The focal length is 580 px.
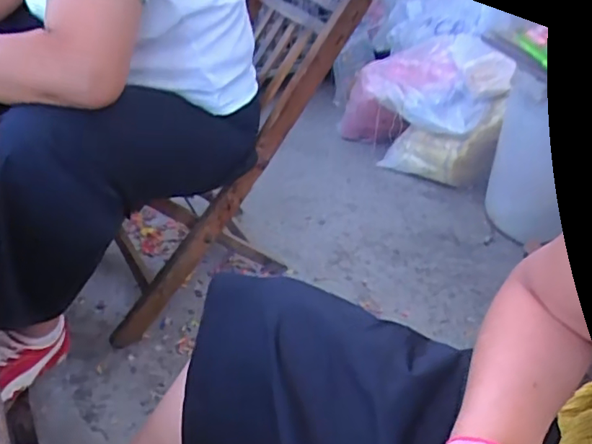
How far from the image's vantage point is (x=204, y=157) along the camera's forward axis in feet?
3.175

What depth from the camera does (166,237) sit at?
4.594ft

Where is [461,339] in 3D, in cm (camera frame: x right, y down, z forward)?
(35.0, 24.7, 121.9)

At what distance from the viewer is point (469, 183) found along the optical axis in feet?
5.122

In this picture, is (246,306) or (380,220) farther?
(380,220)

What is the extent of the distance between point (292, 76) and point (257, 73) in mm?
63

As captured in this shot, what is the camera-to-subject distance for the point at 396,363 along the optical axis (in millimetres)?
503

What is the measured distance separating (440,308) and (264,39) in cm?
68.4

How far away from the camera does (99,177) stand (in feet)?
2.485

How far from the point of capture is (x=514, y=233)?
140.0 centimetres

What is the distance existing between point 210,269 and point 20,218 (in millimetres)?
634

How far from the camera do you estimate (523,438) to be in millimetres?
350

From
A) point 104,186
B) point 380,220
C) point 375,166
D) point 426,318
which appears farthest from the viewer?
point 375,166

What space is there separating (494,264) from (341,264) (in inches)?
14.59

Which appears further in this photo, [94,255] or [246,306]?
[94,255]

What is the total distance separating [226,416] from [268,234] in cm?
85.5

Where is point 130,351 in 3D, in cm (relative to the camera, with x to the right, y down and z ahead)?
(-32.9, 25.7, 114.7)

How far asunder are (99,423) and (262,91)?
0.658 m

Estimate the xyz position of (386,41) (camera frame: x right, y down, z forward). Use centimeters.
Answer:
(31.9, -63.5, 203.0)

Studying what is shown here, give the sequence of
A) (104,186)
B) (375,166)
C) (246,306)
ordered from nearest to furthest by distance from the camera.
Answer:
(246,306) → (104,186) → (375,166)

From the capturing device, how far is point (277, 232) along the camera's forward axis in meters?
1.421

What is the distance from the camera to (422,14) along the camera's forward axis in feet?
6.245
